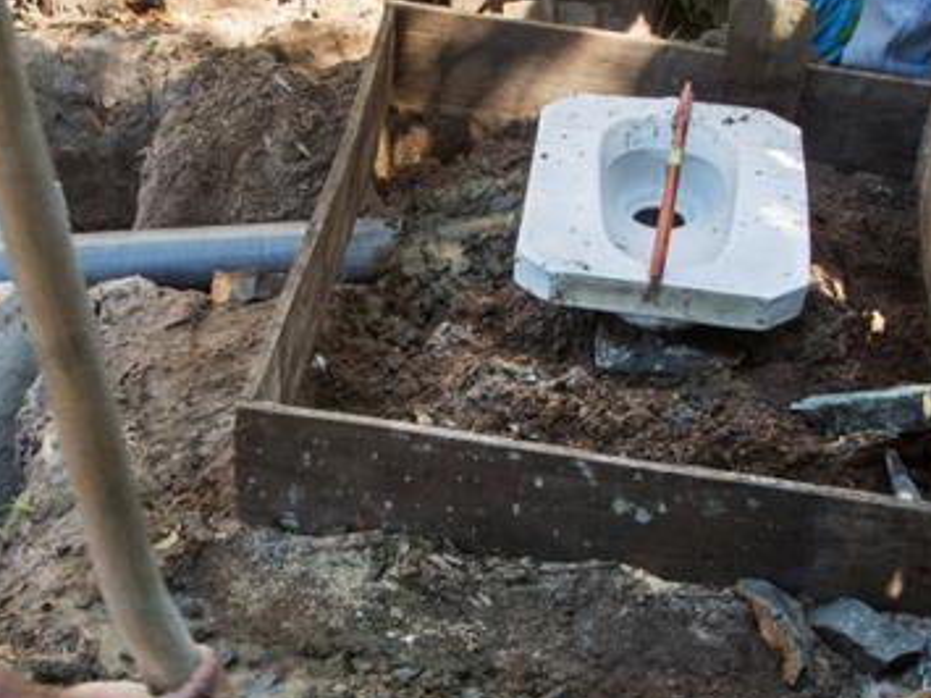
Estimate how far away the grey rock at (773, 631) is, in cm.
297.5
